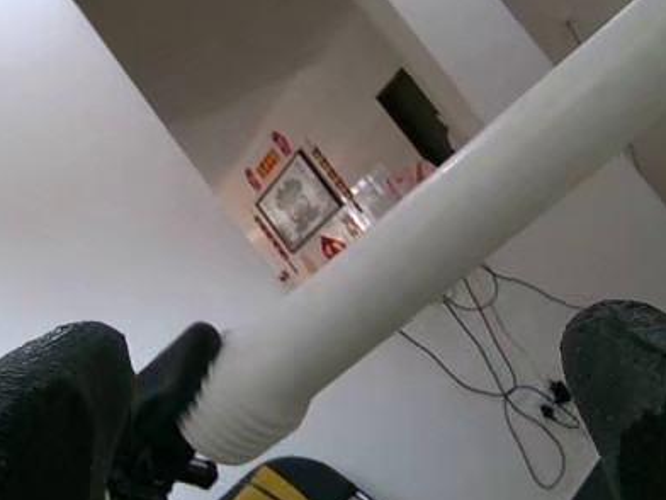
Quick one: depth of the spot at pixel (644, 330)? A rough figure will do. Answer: 3 in.
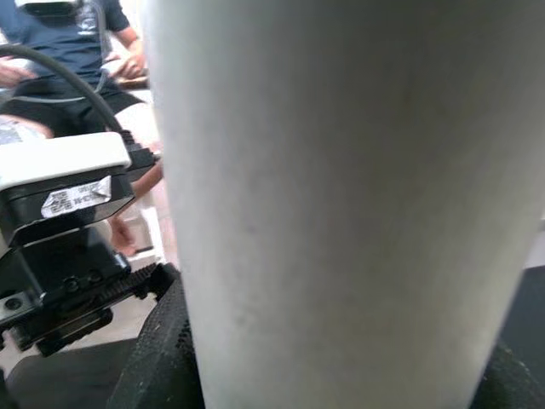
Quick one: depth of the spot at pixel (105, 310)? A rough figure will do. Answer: 7 in.
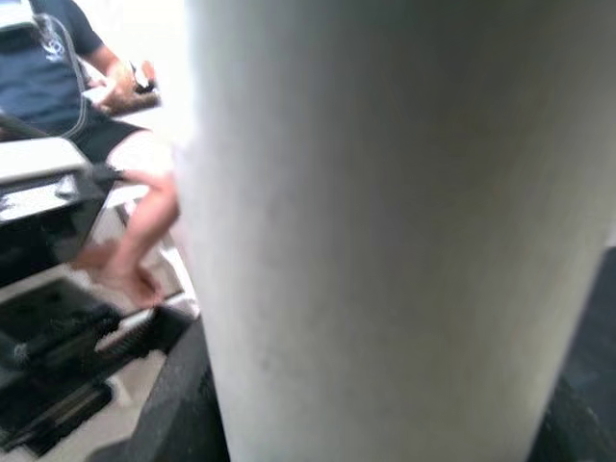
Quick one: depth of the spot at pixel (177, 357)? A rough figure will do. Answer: 3 in.
